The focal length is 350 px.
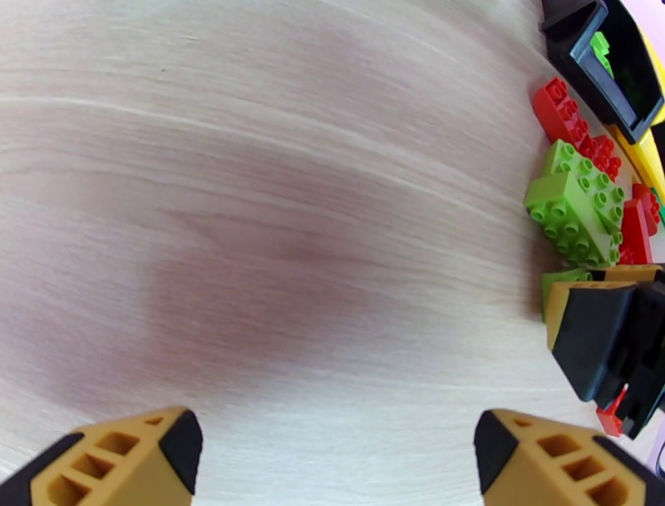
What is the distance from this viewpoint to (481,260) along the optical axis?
0.166 metres

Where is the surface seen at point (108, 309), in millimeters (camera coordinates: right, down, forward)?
(-86, 19, 110)

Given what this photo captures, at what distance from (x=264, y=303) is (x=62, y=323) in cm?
8.6

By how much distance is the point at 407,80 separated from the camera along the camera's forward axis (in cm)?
15.6

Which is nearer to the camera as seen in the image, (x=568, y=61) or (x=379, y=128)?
(x=379, y=128)

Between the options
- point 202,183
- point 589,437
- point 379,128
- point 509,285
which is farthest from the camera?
point 509,285

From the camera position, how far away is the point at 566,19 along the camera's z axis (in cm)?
17.3

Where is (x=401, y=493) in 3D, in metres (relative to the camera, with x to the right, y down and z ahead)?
(0.034, 0.120, 0.147)

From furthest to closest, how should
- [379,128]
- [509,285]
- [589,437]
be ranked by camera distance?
1. [509,285]
2. [379,128]
3. [589,437]

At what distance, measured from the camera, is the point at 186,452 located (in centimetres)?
7.7

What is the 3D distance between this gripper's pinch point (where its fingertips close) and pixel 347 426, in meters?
0.054

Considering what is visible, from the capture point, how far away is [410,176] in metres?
0.153

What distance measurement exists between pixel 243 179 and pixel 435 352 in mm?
113

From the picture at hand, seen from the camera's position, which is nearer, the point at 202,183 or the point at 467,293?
the point at 202,183

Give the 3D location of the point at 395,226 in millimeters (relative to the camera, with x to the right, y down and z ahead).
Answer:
(26, -14, 150)

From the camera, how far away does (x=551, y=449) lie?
69 millimetres

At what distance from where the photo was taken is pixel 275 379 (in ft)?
0.428

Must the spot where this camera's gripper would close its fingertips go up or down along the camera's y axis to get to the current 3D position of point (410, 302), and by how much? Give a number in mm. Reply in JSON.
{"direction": "up", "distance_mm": 30}

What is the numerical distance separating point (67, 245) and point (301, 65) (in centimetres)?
12.5

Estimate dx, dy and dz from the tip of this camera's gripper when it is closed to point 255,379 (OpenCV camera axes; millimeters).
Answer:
(-33, -2, 37)

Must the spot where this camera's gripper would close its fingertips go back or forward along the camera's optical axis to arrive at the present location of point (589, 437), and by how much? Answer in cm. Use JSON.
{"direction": "back", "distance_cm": 2.9}

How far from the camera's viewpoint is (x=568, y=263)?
189 millimetres

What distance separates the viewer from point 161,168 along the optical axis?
119mm

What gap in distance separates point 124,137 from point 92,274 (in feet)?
0.180

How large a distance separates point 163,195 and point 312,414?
106 mm

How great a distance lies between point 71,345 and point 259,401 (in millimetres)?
81

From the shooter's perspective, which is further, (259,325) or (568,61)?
(568,61)
